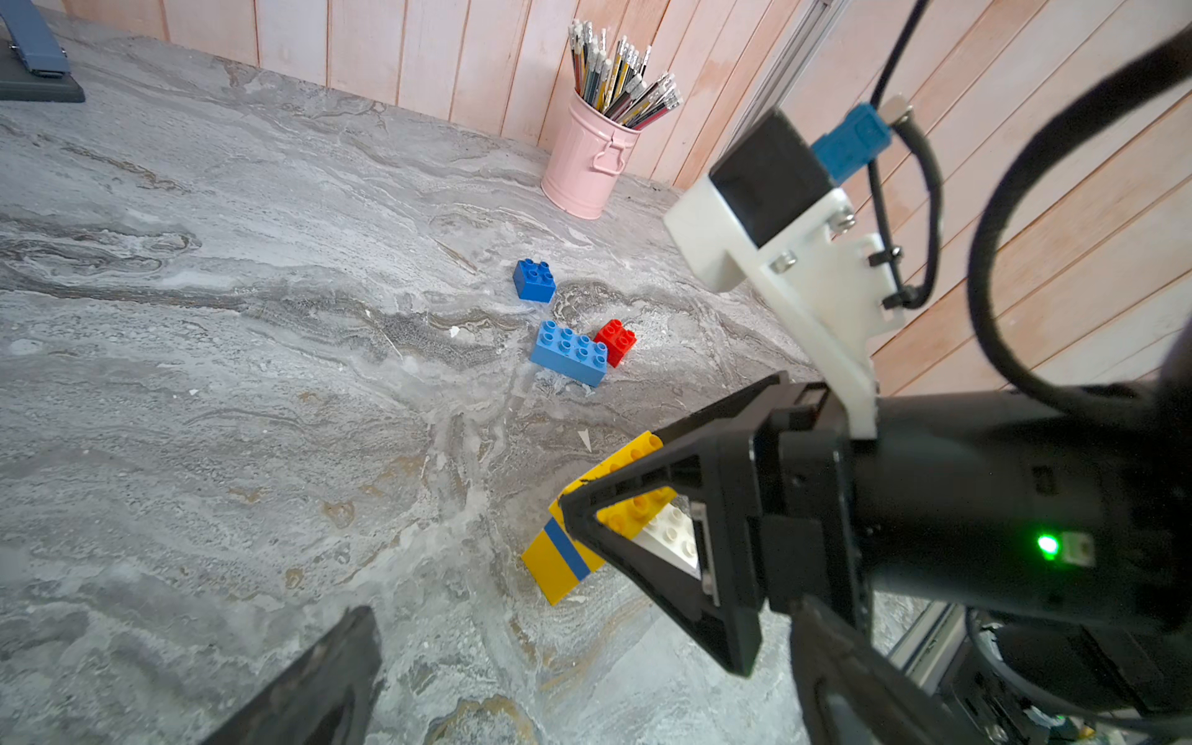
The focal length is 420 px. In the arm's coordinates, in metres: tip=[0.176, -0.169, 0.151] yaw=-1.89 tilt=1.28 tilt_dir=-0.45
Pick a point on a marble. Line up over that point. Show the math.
Marble: at (292, 438)
Spot straight below the gripper: (459, 719)
Gap right in the image: about -0.114 m
Gap up in the image: about 0.110 m
Image right, in the arm's axes = (cos(yaw), sin(yaw)) = (cos(-1.89), sin(-1.89)) = (-0.314, -0.949)
Image up, in the arm's axes = (-sin(yaw), cos(yaw)) = (0.949, -0.314)
Move = gap right * image right + gap up * image up = -0.114 * (-0.314, -0.949) + 0.110 * (0.949, -0.314) = (0.140, 0.074) m
Goal = tip + move = (0.176, -0.169) + (0.140, 0.074) = (0.316, -0.095) m
Distance to move = sqrt(0.140^2 + 0.074^2) = 0.158 m
Lined up to begin with (within 0.02 m)? 0.158 >= 0.02, so no
